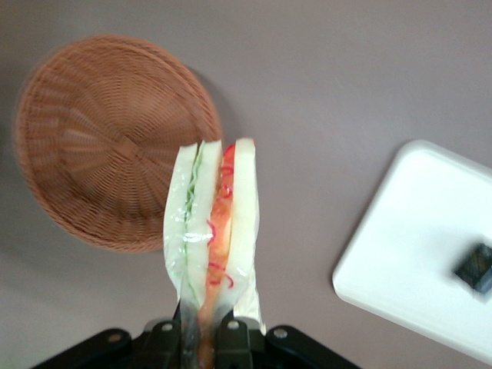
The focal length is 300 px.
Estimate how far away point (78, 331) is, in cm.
53.4
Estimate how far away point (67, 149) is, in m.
0.449
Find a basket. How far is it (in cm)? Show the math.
Pixel: (108, 111)
Opposite edges: (60, 225), (158, 47)
Span in the image = √((158 - 60)² + (225 - 47)²) = 203 px
Actual span ≈ 28.8 cm
Depth = focal length × actual span / span in the image = 300 × 28.8 / 203 = 42.6 cm
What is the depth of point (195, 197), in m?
0.137
